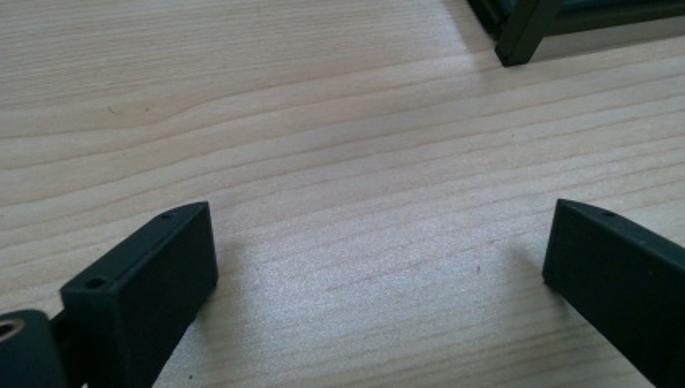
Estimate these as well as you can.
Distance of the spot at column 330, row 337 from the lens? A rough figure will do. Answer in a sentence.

It's about 7 cm away.

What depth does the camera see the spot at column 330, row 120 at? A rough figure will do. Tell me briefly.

10 cm.

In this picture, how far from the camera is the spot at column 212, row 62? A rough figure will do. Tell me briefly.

About 11 cm from the camera.

